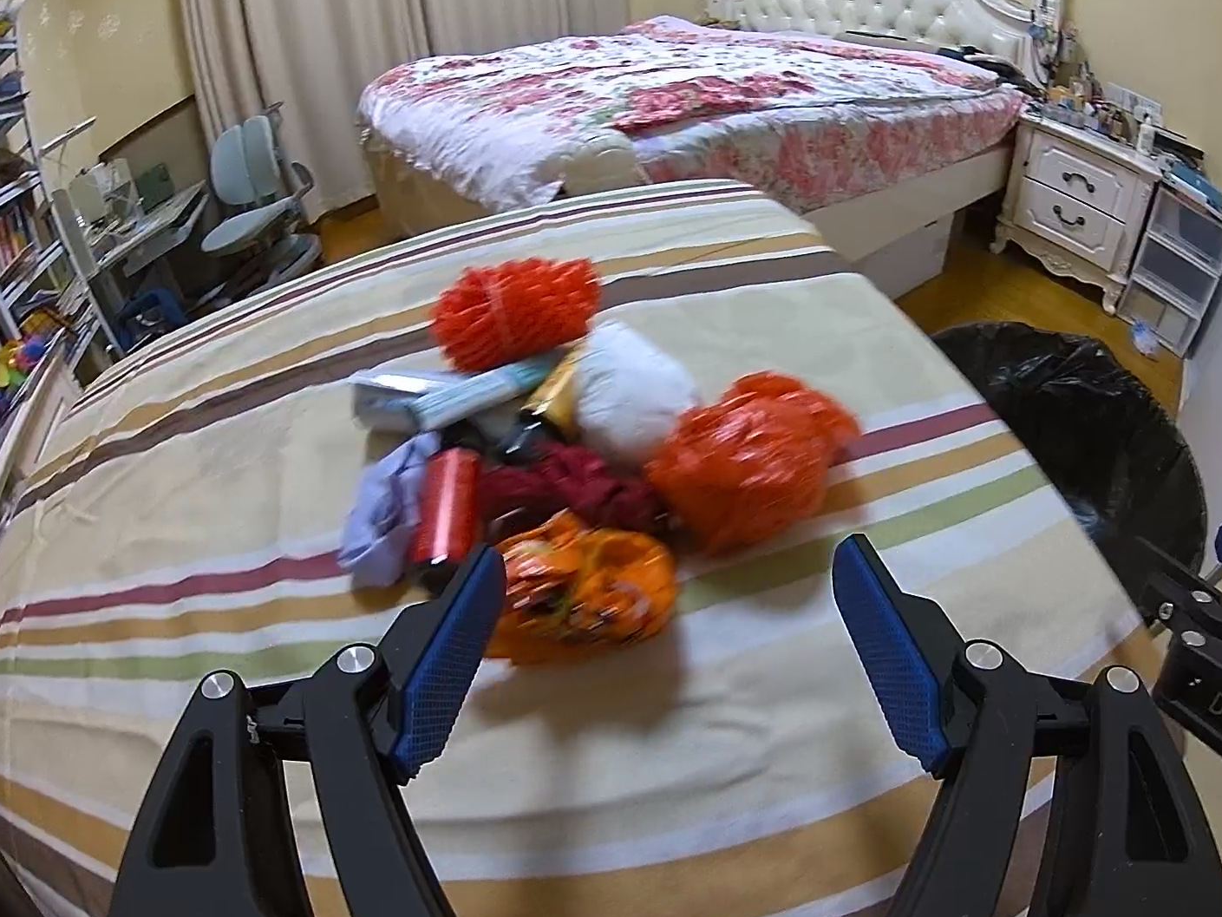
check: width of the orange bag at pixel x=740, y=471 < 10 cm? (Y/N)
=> Y.
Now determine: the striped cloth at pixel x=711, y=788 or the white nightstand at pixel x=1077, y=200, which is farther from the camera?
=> The white nightstand is further away.
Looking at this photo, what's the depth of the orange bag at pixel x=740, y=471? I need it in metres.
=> That's 0.148 m.
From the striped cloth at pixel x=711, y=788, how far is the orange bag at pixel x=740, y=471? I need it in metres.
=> My estimate is 0.090 m.
